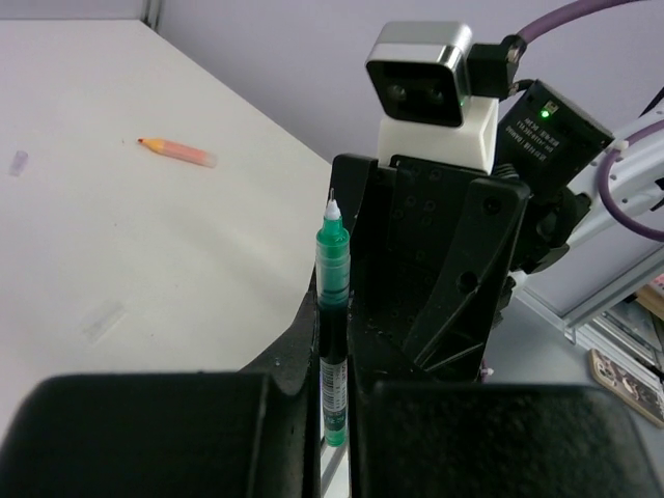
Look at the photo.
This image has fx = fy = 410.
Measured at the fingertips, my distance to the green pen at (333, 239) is 4.5 cm.
